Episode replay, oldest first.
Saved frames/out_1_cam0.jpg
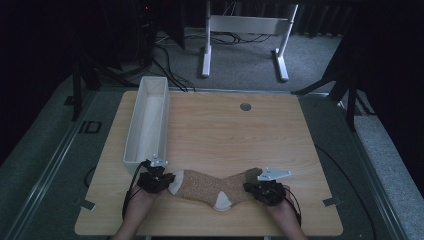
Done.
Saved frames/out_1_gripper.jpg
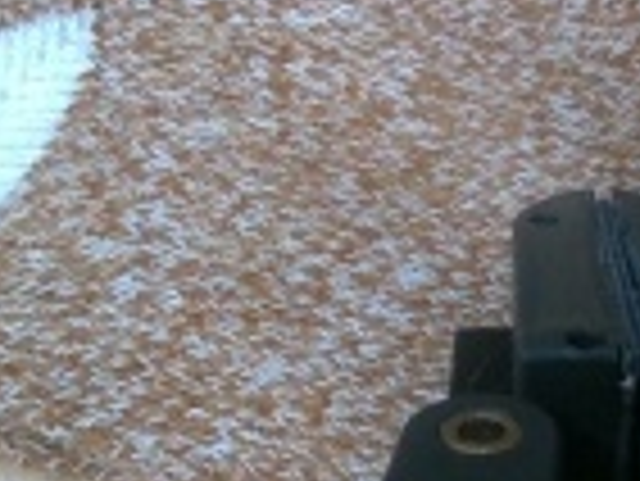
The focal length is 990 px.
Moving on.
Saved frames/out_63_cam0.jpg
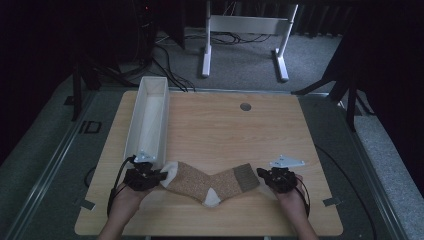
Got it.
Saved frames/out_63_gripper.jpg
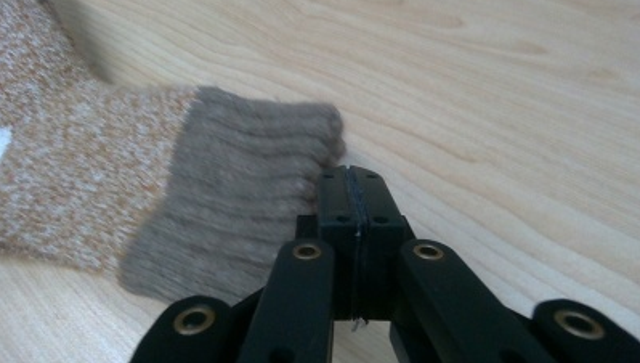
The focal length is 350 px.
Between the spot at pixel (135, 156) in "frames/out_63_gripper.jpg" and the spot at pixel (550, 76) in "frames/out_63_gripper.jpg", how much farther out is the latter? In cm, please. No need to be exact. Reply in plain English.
The offset in depth of the spot at pixel (550, 76) in "frames/out_63_gripper.jpg" relative to the spot at pixel (135, 156) in "frames/out_63_gripper.jpg" is 5 centimeters.
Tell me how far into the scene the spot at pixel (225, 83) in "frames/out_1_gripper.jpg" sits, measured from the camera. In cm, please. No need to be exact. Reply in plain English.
In camera coordinates, the spot at pixel (225, 83) in "frames/out_1_gripper.jpg" has a depth of 14 centimeters.
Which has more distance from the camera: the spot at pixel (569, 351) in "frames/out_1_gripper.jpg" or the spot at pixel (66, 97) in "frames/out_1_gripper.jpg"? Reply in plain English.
Seen from the camera, of the spot at pixel (66, 97) in "frames/out_1_gripper.jpg" and the spot at pixel (569, 351) in "frames/out_1_gripper.jpg" the further one is the spot at pixel (66, 97) in "frames/out_1_gripper.jpg".
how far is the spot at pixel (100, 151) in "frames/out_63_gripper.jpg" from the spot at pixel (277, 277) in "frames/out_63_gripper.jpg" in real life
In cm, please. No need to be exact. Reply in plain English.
From the spot at pixel (277, 277) in "frames/out_63_gripper.jpg" to the spot at pixel (100, 151) in "frames/out_63_gripper.jpg" it is 13 centimeters.
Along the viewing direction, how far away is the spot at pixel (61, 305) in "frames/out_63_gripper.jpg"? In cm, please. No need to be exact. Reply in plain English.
The depth of the spot at pixel (61, 305) in "frames/out_63_gripper.jpg" is 14 centimeters.
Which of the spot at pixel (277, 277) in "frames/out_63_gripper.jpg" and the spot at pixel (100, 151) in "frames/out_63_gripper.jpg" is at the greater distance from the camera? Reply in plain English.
Of the spot at pixel (277, 277) in "frames/out_63_gripper.jpg" and the spot at pixel (100, 151) in "frames/out_63_gripper.jpg", the one farther from the camera is the spot at pixel (100, 151) in "frames/out_63_gripper.jpg".
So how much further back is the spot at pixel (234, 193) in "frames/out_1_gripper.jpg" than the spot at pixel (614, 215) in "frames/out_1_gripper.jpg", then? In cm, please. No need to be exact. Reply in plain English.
The difference in camera distance, the spot at pixel (234, 193) in "frames/out_1_gripper.jpg" minus the spot at pixel (614, 215) in "frames/out_1_gripper.jpg", is 3 centimeters.
